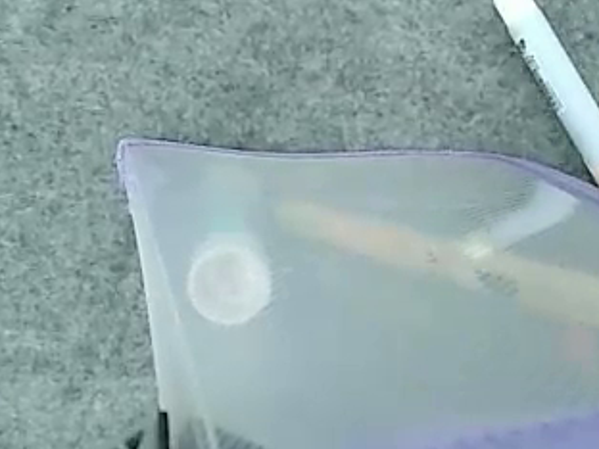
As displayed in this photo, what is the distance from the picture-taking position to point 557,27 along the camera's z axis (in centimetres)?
31.4

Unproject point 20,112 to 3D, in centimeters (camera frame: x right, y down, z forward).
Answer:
(-9.1, -3.7, 28.2)

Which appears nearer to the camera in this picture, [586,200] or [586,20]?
[586,200]

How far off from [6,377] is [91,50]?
0.110 m

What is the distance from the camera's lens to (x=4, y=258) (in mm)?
272

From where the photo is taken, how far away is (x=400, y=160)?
289 millimetres

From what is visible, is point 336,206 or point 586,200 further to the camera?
point 586,200

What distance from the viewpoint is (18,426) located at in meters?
0.262

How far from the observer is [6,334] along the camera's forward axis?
26.7cm

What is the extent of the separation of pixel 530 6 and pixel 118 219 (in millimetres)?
155

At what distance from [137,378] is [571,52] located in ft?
0.606

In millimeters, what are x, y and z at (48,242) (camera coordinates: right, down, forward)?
(-80, 6, 275)

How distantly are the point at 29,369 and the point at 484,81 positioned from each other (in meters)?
0.179

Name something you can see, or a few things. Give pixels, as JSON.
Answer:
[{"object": "translucent purple-trimmed zip pouch", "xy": [455, 338]}]

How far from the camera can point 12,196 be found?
0.906 feet

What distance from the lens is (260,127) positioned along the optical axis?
0.292m

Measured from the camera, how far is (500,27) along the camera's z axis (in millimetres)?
311
